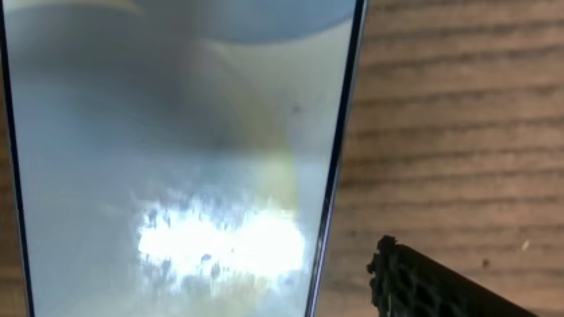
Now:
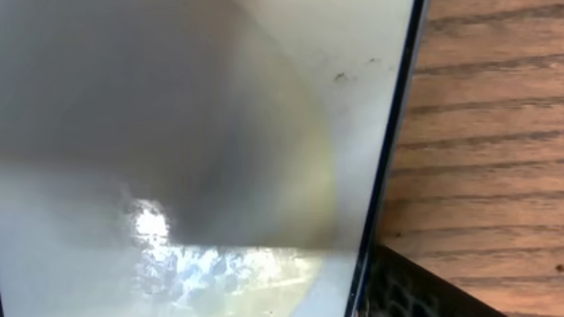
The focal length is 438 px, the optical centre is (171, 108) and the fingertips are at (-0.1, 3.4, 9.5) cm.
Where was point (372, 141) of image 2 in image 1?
[321, 158]
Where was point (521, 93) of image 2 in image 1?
[441, 121]
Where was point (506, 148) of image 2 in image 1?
[433, 164]
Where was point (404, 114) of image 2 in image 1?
[346, 137]
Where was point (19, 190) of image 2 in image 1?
[53, 195]
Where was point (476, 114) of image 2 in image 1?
[406, 137]
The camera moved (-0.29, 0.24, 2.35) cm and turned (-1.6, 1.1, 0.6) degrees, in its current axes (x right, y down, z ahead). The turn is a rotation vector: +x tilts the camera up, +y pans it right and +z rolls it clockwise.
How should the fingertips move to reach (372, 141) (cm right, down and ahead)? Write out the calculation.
Match in image 1: (321, 158)
Lens distortion: small
With the camera's turn undone = (321, 158) rotated by (1.6, -1.1, -0.6) degrees = (312, 144)
Disparity in x = 312 - 372 = -60 px
Pixels from centre = 312 - 171 = 141 px
Depth = (focal length * move right - pixels from centre * move ahead) / disparity = (438 * (-0.29) - 141 * 2.35) / (-60) = (-127.02 - 331.35) / (-60) = -458.37 / (-60) = 7.6 cm
Right of the camera = (x - centre x) * depth / focal length = (372 - 171) * 7.6 / 438 = 3.5 cm
Down from the camera = (y - centre y) * depth / focal length = (141 - 108) * 7.6 / 438 = 0.6 cm
From the fingertips = (right, down, depth) - fingertips = (3.5, 0.6, 7.6) - (-0.1, 3.4, 9.5) = (3.6, -2.8, -1.9) cm
Between the fingers? no
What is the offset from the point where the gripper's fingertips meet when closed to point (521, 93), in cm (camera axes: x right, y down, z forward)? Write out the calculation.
Match in image 1: (441, 121)
Lens distortion: small
With the camera's turn undone = (441, 121) rotated by (1.6, -1.1, -0.6) degrees = (429, 106)
Disparity in x = 429 - 521 = -92 px
Pixels from centre = 429 - 171 = 258 px
Depth = (focal length * move right - pixels from centre * move ahead) / disparity = (438 * (-0.29) - 258 * 2.35) / (-92) = (-127.02 - 606.3) / (-92) = -733.32 / (-92) = 8.0 cm
Right of the camera = (x - centre x) * depth / focal length = (521 - 171) * 8.0 / 438 = 6.4 cm
Down from the camera = (y - centre y) * depth / focal length = (93 - 108) * 8.0 / 438 = -0.3 cm
From the fingertips = (right, down, depth) - fingertips = (6.4, -0.3, 8.0) - (-0.1, 3.4, 9.5) = (6.5, -3.7, -1.5) cm
Between the fingers? no
